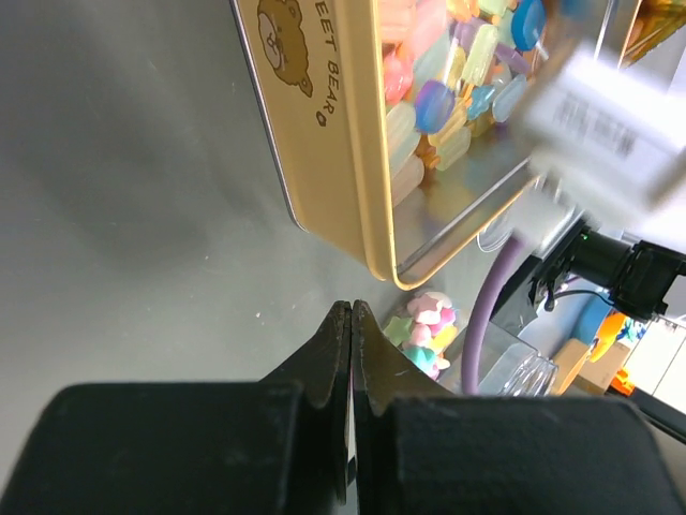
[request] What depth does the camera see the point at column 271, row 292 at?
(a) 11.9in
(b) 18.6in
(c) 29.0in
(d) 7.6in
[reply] (d) 7.6in
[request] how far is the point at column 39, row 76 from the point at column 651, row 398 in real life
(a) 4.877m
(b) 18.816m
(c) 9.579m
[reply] (a) 4.877m
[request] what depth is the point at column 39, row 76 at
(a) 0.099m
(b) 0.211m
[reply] (a) 0.099m
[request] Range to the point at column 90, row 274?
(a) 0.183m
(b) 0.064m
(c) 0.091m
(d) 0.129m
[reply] (d) 0.129m
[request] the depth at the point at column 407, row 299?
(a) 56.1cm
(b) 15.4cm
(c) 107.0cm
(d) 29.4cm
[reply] (d) 29.4cm
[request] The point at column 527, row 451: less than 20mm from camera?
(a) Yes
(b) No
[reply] (b) No
